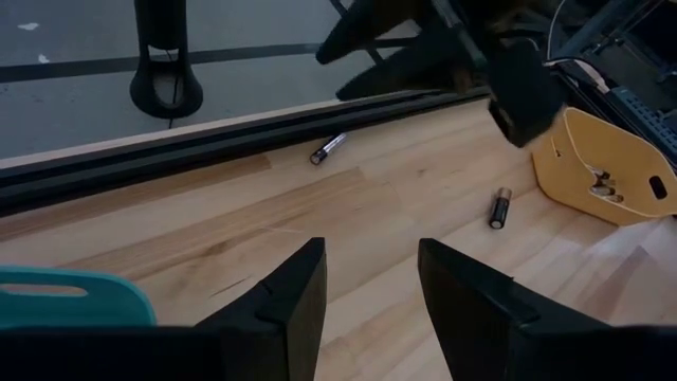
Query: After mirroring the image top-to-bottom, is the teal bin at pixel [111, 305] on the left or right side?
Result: Left.
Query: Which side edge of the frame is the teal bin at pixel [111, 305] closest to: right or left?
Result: Left.
